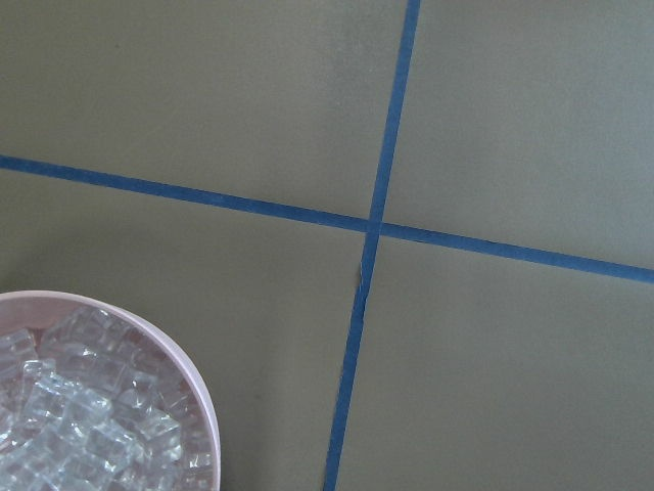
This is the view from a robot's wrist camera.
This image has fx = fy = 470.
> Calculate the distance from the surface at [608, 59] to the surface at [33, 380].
473 millimetres
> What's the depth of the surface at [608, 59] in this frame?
368 millimetres
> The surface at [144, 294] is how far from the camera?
355 millimetres
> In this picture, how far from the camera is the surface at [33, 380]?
301 millimetres
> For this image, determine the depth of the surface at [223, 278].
356 millimetres
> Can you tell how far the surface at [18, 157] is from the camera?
359 millimetres
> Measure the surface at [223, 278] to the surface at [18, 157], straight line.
182 millimetres
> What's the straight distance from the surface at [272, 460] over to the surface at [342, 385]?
76 millimetres
